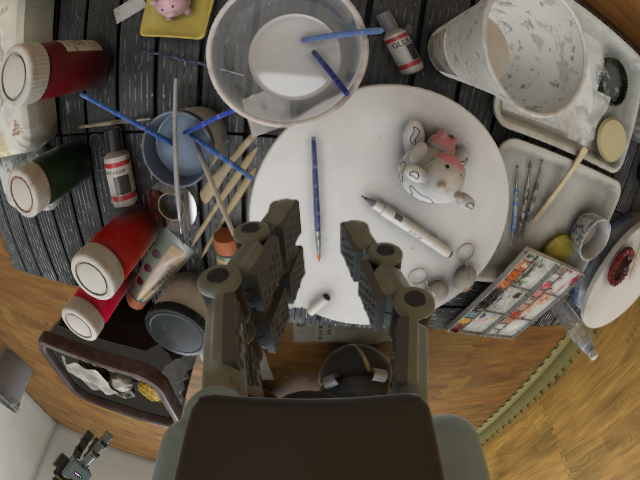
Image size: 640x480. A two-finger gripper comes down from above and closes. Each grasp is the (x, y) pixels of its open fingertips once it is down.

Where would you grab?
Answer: [[458, 294], [468, 251]]

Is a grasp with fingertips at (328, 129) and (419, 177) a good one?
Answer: No

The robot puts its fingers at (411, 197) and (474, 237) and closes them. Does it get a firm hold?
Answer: No

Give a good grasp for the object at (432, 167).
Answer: [[387, 176], [470, 163]]

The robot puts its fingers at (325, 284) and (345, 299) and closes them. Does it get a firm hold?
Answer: No

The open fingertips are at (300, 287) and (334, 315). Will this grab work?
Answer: Yes

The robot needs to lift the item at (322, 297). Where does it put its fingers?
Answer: [[307, 295], [328, 308]]

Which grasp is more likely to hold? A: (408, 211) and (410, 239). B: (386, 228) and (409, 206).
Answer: B

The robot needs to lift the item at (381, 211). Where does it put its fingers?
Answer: [[399, 237], [419, 213]]

